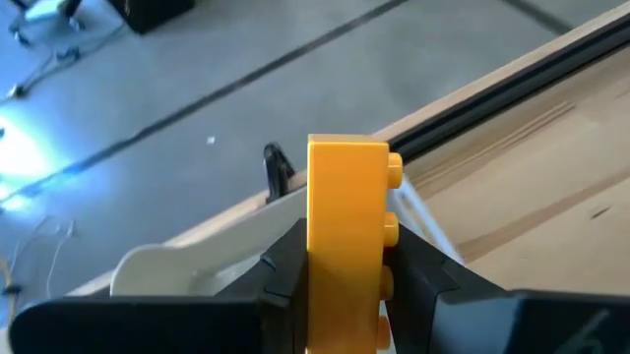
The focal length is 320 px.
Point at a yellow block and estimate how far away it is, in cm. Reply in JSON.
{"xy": [346, 236], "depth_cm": 8.2}
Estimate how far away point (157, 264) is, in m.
0.24
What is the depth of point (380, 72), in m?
1.52
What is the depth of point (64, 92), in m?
2.23
